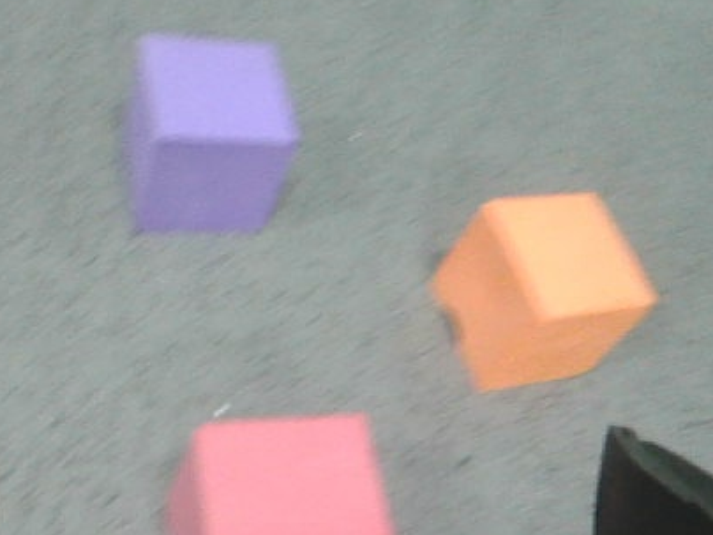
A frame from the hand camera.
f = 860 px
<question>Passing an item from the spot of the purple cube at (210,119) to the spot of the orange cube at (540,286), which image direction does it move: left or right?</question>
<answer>Right</answer>
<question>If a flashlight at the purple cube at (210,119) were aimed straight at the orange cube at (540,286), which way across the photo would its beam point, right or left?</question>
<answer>Right</answer>
